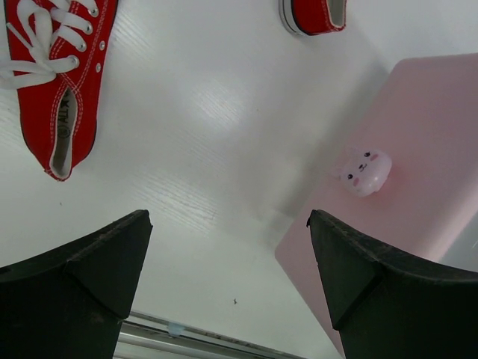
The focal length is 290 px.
**Would cropping away the right half of this picture keep the pale bunny-shaped knob in view?
[A] no [B] yes**
A

**Want the pale bunny-shaped knob farther from the image centre? Push it from which side, left or right?
[A] right [B] left**
B

